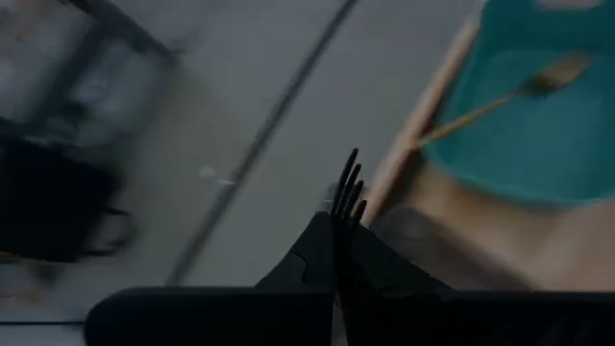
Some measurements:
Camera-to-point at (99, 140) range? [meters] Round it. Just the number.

2.2

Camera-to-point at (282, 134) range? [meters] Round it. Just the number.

1.6

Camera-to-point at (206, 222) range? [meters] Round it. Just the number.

1.6

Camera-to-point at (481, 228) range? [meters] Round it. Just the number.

0.3

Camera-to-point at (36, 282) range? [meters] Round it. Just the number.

2.0

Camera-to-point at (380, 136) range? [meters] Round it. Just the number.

1.3

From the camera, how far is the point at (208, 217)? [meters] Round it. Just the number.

1.6

